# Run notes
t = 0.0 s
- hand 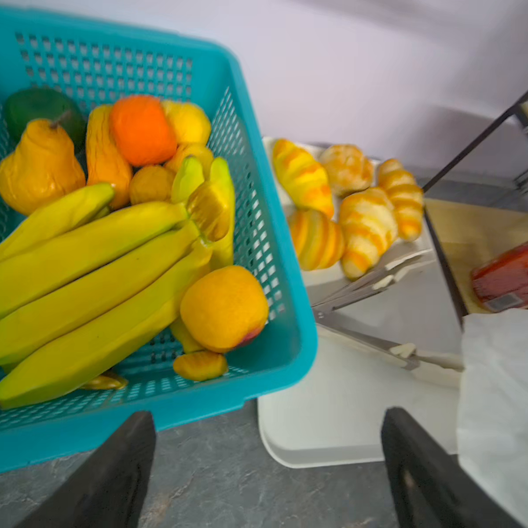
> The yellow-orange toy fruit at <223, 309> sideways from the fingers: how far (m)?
0.026 metres left
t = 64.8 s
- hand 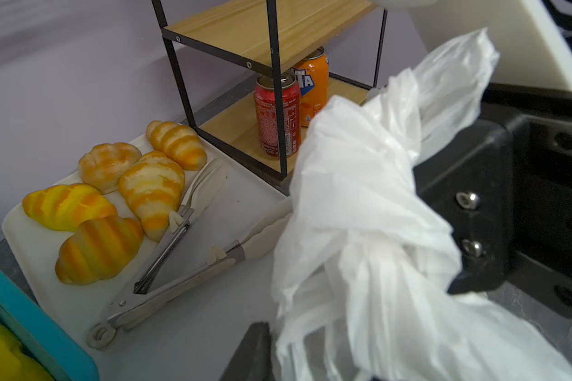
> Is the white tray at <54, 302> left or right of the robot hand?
left
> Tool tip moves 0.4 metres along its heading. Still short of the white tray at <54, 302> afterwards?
no
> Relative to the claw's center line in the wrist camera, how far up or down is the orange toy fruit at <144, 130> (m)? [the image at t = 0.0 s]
0.063 metres up
